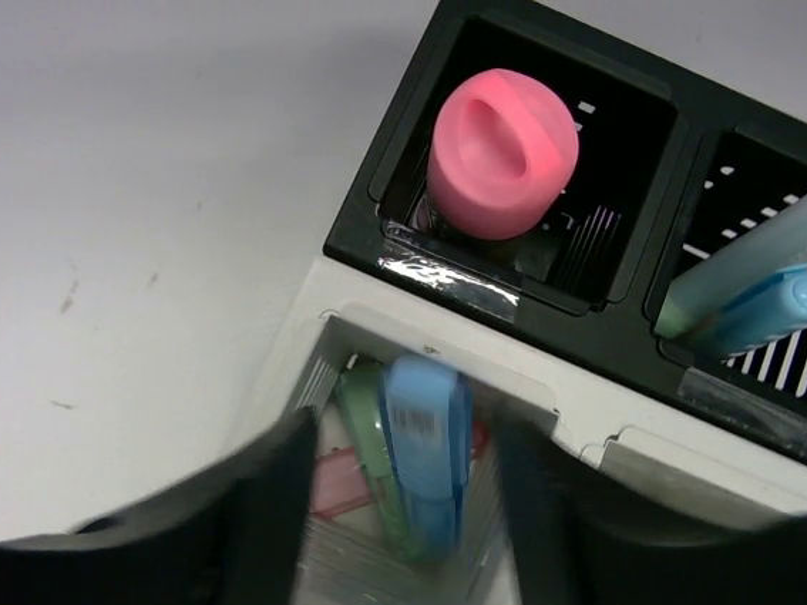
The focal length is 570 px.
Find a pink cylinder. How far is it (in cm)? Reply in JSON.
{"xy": [503, 155], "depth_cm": 15.1}
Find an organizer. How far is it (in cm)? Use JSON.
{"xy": [652, 200], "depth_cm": 17.6}
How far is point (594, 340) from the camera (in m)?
0.17
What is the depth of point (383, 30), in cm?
31.9
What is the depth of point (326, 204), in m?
0.30
